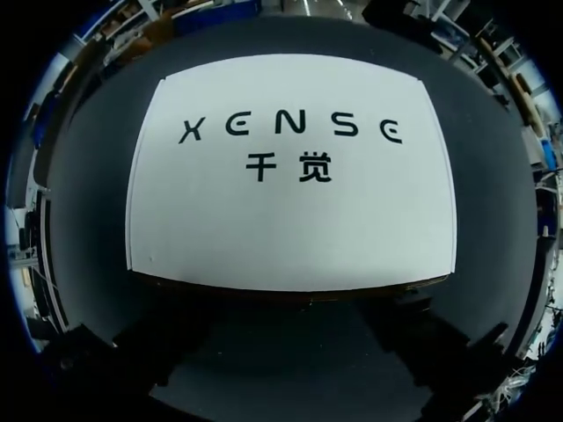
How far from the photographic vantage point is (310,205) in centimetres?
8.2

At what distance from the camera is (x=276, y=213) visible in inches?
3.21

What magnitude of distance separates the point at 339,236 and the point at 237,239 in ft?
0.15

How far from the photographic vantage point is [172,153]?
0.09m

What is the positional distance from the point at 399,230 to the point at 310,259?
47 millimetres

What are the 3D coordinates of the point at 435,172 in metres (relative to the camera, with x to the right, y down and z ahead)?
(0.087, -0.027, 0.083)

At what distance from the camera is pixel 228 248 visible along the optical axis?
80mm

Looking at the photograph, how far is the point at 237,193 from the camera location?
0.274 feet

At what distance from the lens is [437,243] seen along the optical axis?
80 millimetres

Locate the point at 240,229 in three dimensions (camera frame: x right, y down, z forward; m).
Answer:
(-0.022, 0.005, 0.081)

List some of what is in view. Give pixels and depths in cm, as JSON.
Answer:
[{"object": "box", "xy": [290, 176], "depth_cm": 8.4}]

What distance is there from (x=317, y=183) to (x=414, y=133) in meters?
0.07

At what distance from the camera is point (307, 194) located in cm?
8.3

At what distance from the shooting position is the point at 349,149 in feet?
0.28

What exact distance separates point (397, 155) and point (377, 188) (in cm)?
2.5
